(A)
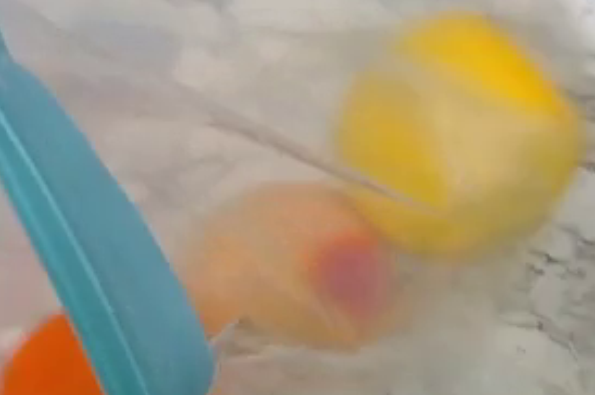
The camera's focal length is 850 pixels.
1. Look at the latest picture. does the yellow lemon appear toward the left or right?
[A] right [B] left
A
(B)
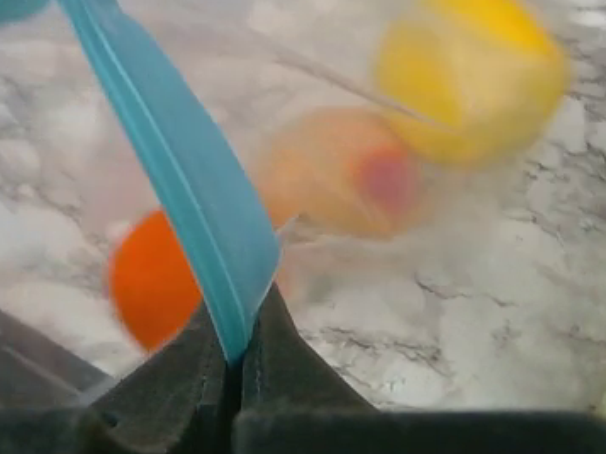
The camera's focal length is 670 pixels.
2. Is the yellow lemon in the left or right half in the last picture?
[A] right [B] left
A
